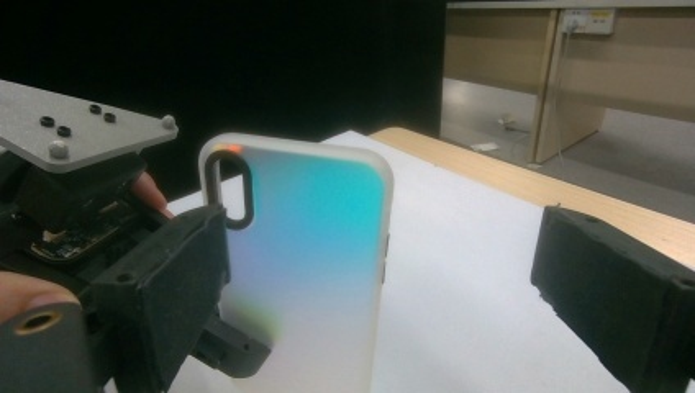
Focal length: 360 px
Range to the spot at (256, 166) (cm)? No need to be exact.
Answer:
Estimated at 13cm.
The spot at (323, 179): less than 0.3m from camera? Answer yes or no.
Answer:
yes
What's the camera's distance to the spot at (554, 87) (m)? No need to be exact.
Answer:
The spot at (554, 87) sits about 1.49m away.
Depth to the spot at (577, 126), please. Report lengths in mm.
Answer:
The spot at (577, 126) sits about 1731mm away.
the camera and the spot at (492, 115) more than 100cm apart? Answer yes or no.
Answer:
yes
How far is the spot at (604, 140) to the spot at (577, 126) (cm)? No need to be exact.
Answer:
Roughly 21cm in a straight line.
